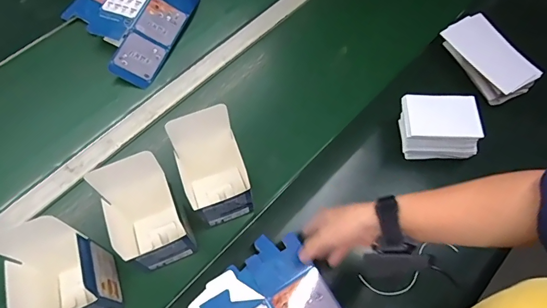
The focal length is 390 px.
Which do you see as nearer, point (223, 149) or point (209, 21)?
point (223, 149)

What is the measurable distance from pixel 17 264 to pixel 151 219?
17.3cm

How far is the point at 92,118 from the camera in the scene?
2.241 ft

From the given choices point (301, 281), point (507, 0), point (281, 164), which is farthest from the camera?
point (507, 0)

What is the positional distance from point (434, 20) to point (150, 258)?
0.824m

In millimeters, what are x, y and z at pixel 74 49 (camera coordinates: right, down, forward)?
(-350, -183, 681)

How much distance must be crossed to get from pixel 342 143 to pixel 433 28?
1.530ft

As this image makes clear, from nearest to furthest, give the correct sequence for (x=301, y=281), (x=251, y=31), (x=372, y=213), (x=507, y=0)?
(x=372, y=213) < (x=301, y=281) < (x=251, y=31) < (x=507, y=0)

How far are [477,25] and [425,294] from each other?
1.567ft

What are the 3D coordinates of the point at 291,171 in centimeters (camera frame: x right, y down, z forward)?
(3.0, 2.9, 65.0)

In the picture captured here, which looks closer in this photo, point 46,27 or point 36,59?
point 36,59

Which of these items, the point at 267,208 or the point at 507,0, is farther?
the point at 507,0

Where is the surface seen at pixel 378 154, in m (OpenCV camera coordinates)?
(0.172, 0.001, 0.636)

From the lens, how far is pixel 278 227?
62.0cm

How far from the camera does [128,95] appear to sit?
691 millimetres

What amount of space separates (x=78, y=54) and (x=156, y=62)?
0.424 ft

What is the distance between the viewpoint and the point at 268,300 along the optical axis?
1.685 feet

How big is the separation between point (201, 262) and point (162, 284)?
6.6cm

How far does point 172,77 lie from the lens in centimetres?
72.0

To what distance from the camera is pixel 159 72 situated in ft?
2.329

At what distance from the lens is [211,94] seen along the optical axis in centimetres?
70.9

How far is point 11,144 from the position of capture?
2.151 feet

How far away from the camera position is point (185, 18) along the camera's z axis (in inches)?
29.44
